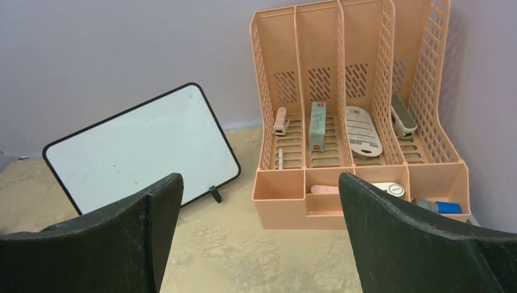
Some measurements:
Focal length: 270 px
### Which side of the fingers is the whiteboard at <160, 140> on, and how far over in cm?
19.1 cm left

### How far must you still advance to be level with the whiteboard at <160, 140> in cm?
24.5 cm

